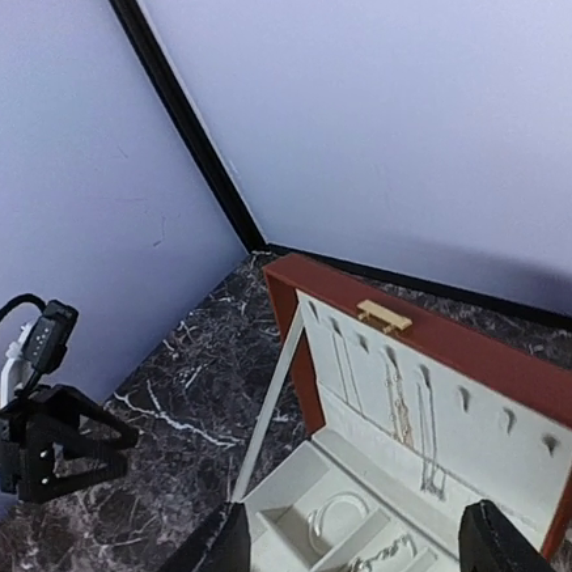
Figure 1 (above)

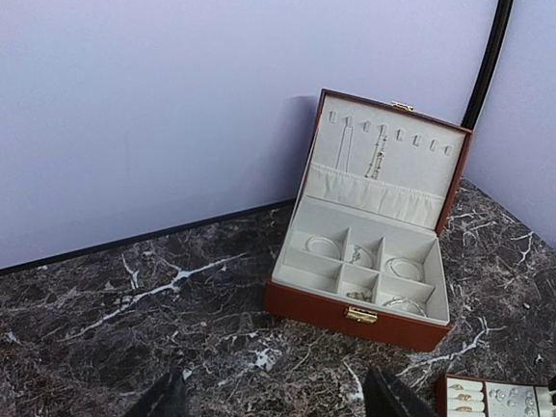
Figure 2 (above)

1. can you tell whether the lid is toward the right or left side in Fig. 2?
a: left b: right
b
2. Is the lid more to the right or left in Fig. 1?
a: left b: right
b
